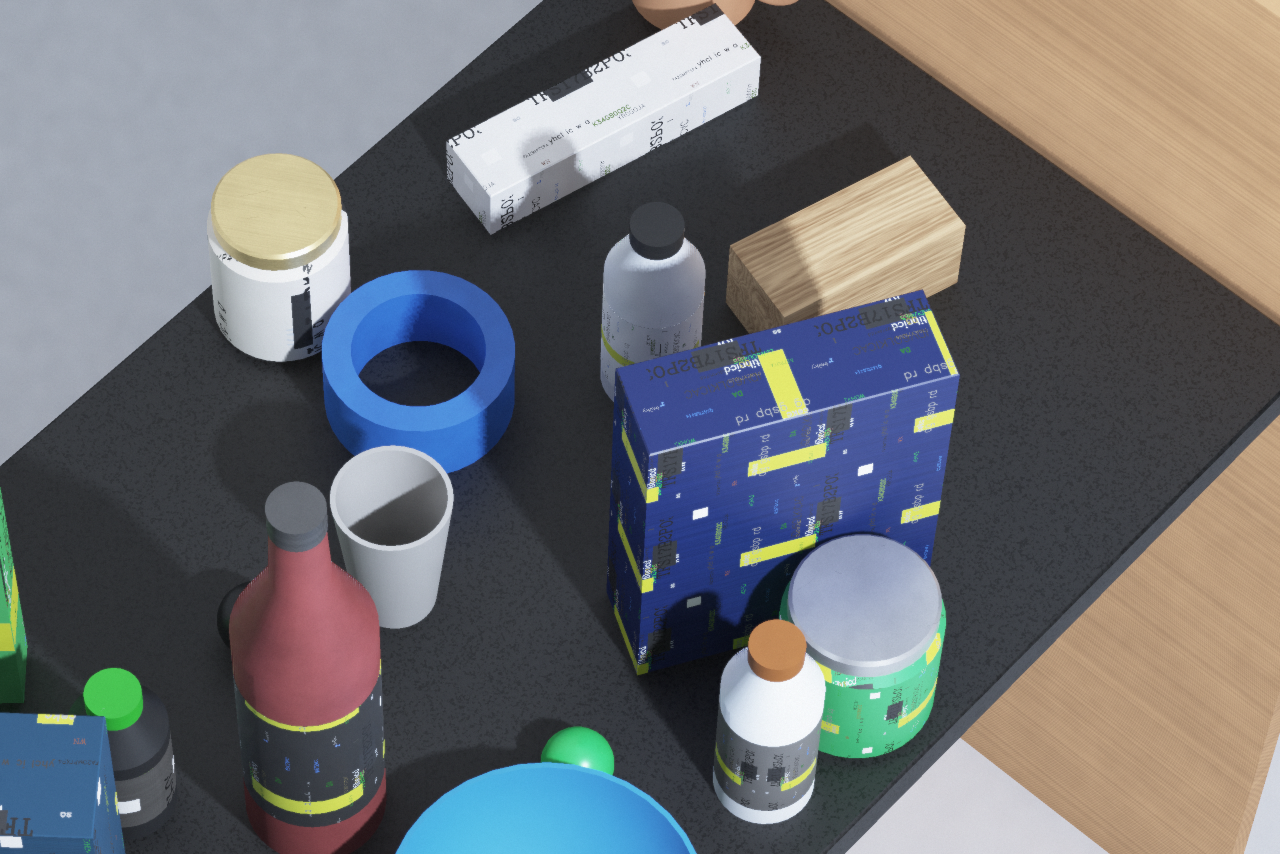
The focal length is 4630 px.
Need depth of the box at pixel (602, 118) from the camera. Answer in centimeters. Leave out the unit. 270
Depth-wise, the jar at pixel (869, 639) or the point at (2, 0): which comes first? jar at pixel (869, 639)
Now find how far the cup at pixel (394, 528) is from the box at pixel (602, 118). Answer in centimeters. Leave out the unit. 30
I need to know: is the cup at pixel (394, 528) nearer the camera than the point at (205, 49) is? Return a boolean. true
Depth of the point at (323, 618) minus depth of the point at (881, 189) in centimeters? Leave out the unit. -35
